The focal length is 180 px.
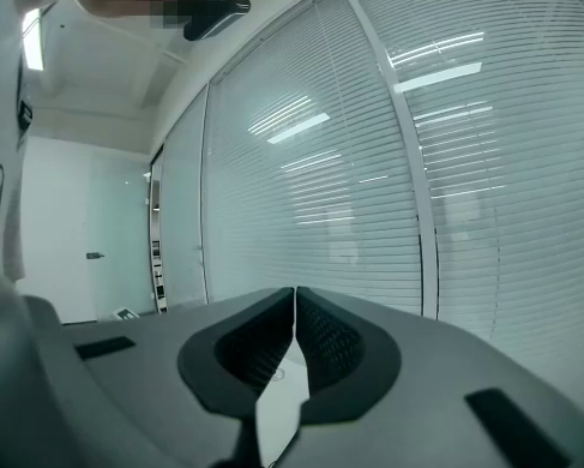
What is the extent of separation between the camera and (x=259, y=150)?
2.355ft

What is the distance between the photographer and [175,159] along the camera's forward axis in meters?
1.413

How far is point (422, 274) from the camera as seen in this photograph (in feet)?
1.274

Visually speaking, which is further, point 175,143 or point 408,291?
point 175,143

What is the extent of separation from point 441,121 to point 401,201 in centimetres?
23.2

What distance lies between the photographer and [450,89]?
0.272m

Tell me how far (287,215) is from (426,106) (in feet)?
1.804

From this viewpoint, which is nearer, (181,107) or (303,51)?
(303,51)

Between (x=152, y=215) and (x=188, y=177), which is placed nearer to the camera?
(x=188, y=177)

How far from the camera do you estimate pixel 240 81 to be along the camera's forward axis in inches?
31.75

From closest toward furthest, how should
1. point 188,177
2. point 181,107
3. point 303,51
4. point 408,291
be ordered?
point 408,291 < point 303,51 < point 188,177 < point 181,107

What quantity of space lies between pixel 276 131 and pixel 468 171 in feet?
2.158

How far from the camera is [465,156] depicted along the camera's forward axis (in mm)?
290

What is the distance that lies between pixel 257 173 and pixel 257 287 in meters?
0.487

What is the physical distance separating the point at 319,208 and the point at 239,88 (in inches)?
34.34

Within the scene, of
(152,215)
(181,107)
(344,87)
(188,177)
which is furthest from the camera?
(152,215)

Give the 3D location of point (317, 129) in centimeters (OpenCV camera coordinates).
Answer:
(8.4, -35.2, 54.0)

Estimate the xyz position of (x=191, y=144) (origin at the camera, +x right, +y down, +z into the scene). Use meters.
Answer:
(-0.776, -0.649, 1.170)

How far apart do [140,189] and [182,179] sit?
183.1cm

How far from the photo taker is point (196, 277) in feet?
3.820

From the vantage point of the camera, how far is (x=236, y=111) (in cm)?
81.8

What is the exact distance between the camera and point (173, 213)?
1.426 metres

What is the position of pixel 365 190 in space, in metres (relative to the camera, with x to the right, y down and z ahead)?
(0.203, -0.118, 0.466)
